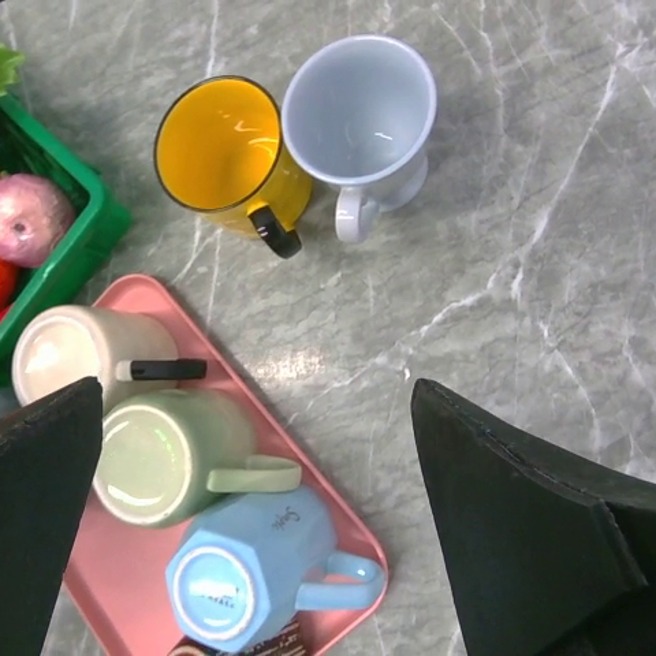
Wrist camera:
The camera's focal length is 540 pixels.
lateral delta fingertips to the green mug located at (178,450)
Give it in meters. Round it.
left by 0.05 meters
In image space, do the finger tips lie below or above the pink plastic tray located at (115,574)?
above
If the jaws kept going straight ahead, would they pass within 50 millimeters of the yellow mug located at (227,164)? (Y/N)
N
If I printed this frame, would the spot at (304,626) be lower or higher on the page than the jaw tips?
lower
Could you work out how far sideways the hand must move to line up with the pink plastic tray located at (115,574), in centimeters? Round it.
left by 12 centimeters
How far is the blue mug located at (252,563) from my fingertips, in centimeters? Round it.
16 centimeters
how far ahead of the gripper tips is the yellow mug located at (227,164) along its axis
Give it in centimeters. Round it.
28 centimeters
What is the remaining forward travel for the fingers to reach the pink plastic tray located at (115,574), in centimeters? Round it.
4 centimeters
